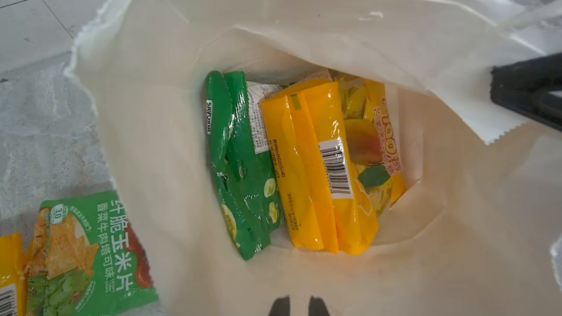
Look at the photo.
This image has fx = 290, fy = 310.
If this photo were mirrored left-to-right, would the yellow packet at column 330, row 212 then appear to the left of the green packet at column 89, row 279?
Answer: Yes
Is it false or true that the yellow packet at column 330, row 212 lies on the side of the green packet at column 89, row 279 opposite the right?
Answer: False
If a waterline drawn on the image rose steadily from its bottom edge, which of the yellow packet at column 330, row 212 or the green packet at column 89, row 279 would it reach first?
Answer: The green packet
